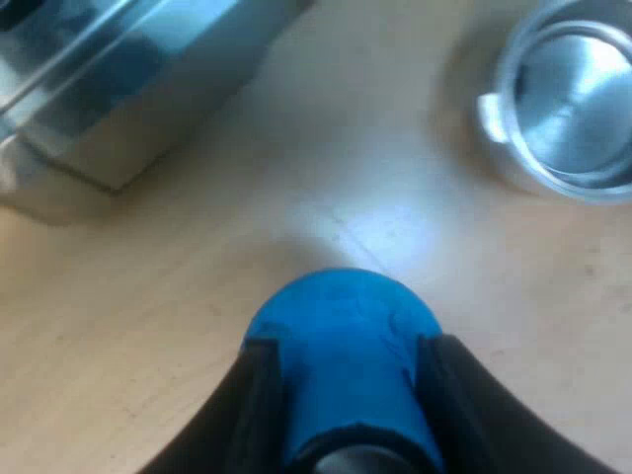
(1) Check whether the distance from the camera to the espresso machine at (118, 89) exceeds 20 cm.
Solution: no
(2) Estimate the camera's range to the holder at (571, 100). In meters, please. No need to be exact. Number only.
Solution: 0.19
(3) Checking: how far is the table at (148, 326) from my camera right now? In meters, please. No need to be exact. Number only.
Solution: 0.20
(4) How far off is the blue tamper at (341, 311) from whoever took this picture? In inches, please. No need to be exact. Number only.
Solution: 5
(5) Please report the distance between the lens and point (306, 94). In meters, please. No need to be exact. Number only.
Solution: 0.20
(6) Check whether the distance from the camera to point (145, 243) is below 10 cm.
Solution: no
